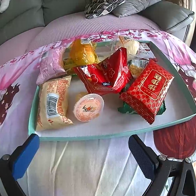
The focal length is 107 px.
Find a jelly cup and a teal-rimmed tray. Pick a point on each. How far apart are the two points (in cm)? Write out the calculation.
Jelly cup: at (89, 106), depth: about 15.2 cm
Teal-rimmed tray: at (86, 138), depth: about 15.3 cm
Gap in the image plane: about 4.7 cm
Depth gap = 15.3 - 15.2 = 0.1 cm
Straight-line distance = sqrt(gap in the image plane^2 + depth gap^2) = sqrt(4.7^2 + 0.1^2) = 4.7 cm
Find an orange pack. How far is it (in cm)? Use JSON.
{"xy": [82, 53], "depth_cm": 18.3}
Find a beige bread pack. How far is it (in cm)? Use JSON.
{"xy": [53, 102], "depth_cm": 15.7}
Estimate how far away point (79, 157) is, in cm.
14.5
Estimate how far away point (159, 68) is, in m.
0.152
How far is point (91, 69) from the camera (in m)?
0.135
